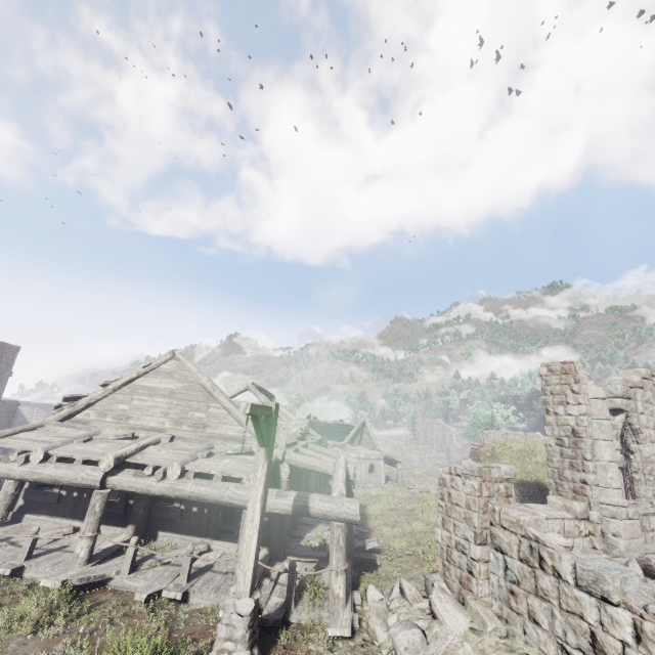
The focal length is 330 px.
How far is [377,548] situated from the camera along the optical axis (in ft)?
39.5

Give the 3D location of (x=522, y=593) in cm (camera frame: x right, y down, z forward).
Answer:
(398, 542, 668)

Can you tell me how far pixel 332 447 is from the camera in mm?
31266

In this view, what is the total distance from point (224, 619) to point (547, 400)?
440 inches

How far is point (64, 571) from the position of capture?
26.5ft

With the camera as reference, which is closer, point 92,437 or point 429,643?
point 429,643

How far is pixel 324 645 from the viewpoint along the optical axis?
6.87m

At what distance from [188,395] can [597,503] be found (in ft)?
44.2

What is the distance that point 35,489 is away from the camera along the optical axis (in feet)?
36.5

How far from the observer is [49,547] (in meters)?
9.30

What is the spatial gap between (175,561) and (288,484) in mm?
3654

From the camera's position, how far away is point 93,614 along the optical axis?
7.09 metres

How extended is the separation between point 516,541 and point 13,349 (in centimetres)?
3620

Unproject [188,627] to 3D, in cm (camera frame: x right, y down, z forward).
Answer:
(-299, 647, 706)

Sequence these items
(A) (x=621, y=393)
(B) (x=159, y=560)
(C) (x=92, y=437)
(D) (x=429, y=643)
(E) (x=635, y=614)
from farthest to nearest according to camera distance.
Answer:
(A) (x=621, y=393), (C) (x=92, y=437), (B) (x=159, y=560), (D) (x=429, y=643), (E) (x=635, y=614)

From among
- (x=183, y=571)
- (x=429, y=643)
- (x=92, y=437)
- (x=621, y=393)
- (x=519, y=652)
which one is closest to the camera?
(x=519, y=652)

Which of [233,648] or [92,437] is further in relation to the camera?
[92,437]

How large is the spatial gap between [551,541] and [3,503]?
15784 millimetres

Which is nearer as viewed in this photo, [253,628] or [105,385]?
[253,628]

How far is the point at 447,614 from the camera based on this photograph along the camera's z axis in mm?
6934

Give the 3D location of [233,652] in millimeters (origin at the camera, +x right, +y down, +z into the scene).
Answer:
(-1646, 5713, 5758)

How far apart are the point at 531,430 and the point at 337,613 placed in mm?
63493

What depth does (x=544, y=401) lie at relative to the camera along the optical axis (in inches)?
446
